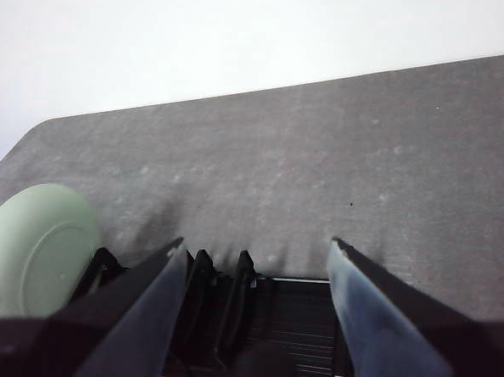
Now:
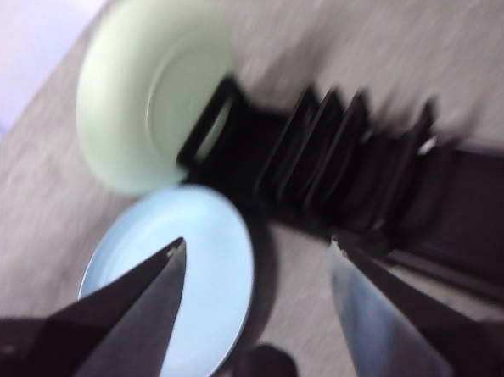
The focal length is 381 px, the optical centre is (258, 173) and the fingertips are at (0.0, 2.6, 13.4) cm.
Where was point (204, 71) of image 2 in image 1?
[74, 246]
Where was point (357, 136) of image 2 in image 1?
[207, 281]
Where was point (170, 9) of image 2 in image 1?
[45, 205]
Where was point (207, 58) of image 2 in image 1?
[77, 236]
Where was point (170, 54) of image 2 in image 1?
[45, 238]
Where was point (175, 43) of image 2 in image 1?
[50, 229]
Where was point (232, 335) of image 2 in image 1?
out of view
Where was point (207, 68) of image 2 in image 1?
[77, 243]
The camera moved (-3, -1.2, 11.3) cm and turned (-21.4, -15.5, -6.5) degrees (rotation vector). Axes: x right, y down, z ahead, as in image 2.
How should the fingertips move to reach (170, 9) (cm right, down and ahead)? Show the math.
Match in image 1: (45, 205)
Lens distortion: small
Corrected for the turn = (45, 205) rotated by (21.4, 15.5, 6.5) degrees = (165, 45)
Parallax in y = 45 - 9 = 36 px
Pixels from centre = 45 - 173 = -128 px
Depth = (focal length * move down - pixels from centre * move ahead) / parallax = (381 * (-1.2) - (-128) * 11.3) / 36 = (-457.2 - (-1446.4)) / 36 = 989.2 / 36 = 27.5 cm
Right of the camera = (x - centre x) * depth / focal length = (170 - 258) * 27.5 / 381 = -6.4 cm
Down from the camera = (y - centre y) * depth / focal length = (9 - 173) * 27.5 / 381 = -11.8 cm
Offset = (right, down, depth) - fingertips = (-6.4, -11.8, 27.5) - (0.0, 2.6, 13.4) = (-6.4, -14.4, 14.1) cm
Would the fingertips close on that exact spot? no
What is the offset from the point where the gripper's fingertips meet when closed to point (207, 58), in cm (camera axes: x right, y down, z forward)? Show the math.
Match in image 1: (77, 236)
Lens distortion: small, but the point shifts too little to triangulate reliably
Estimated depth ~ 33.8 cm
Right of the camera = (x - centre x) * depth / focal length = (207 - 258) * 33.8 / 381 = -4.5 cm
Down from the camera = (y - centre y) * depth / focal length = (58 - 173) * 33.8 / 381 = -10.2 cm
Offset = (right, down, depth) - fingertips = (-4.5, -10.2, 33.8) - (0.0, 2.6, 13.4) = (-4.5, -12.8, 20.4) cm
Would the fingertips close on that exact spot? no
